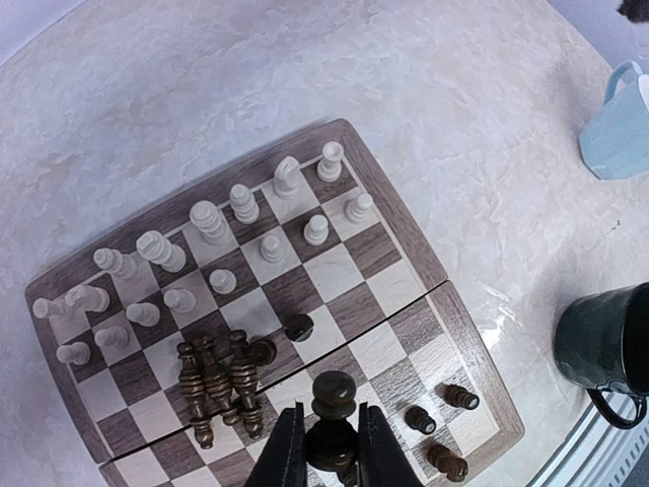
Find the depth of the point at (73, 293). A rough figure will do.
That's 18 cm.
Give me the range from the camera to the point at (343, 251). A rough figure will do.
24 cm from the camera.
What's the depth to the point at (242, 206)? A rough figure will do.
I'd say 21 cm.
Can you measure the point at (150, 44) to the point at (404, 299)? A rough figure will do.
Around 34 cm, point to point.
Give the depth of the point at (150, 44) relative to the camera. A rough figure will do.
29 cm, roughly.
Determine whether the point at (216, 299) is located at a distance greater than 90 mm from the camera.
yes
